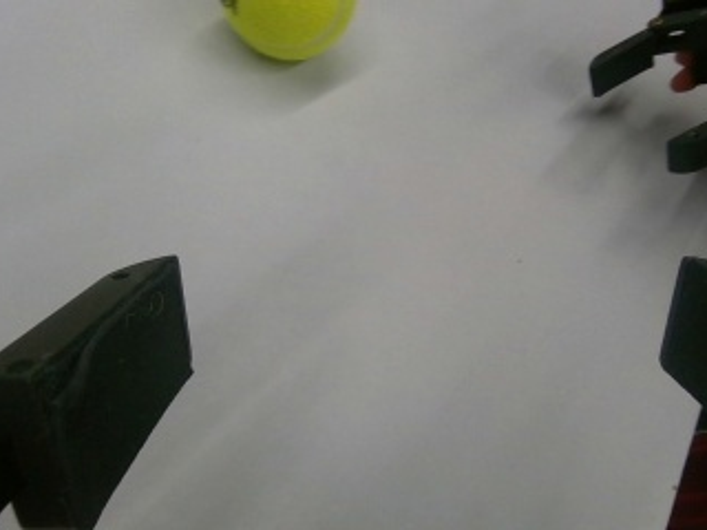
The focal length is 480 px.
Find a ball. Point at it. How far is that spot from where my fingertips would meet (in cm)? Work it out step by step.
Where the fingertips would meet: at (416, 273), depth ≈ 11.2 cm
Ball: at (288, 25), depth ≈ 21.5 cm
Ahead = object depth - fingertip depth = 21.5 - 11.2 = 10.3 cm
Right of the fingertips ≈ -4.8 cm
Down from the fingertips ≈ -11.0 cm
Straight-line distance = sqrt(ahead^2 + right^2 + down^2) = sqrt(10.3^2 + (-4.8)^2 + (-11.0)^2) = 15.8 cm
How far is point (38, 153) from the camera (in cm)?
19.2
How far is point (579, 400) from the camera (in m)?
0.216
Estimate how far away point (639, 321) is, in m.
0.248
